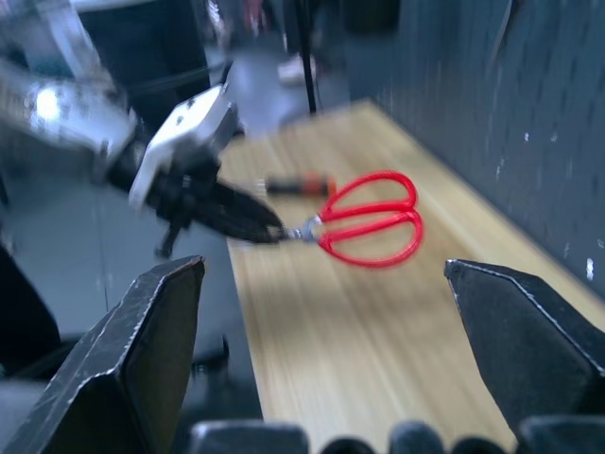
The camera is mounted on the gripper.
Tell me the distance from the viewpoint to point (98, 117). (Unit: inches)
11.1

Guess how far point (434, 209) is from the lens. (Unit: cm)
40.8

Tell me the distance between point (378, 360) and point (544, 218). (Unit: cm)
21.6

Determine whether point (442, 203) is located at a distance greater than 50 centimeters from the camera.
no

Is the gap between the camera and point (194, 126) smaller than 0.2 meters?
no

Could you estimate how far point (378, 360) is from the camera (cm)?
29.2

